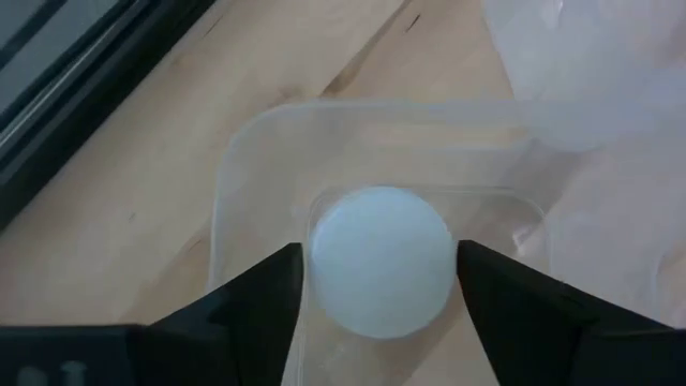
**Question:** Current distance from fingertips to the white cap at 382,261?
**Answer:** The white cap at 382,261 lies roughly 0.7cm from the fingertips.

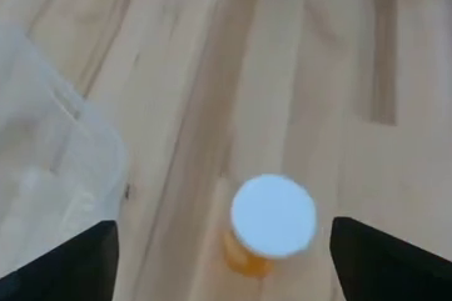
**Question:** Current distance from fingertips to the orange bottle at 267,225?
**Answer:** The orange bottle at 267,225 lies roughly 10.7cm from the fingertips.

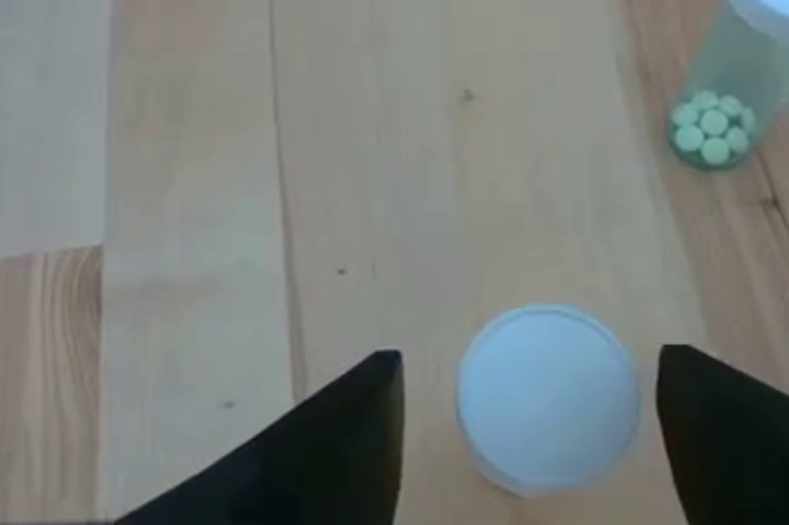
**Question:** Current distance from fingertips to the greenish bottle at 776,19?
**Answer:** The greenish bottle at 776,19 lies roughly 7.8cm from the fingertips.

